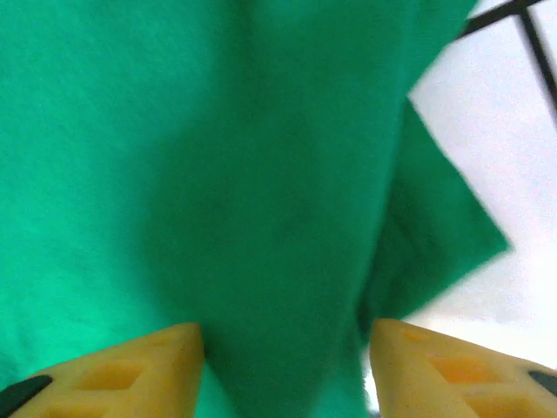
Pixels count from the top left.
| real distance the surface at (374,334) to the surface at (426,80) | 7.1 cm |
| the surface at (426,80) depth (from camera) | 9.7 cm |
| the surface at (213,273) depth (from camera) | 10.4 cm |
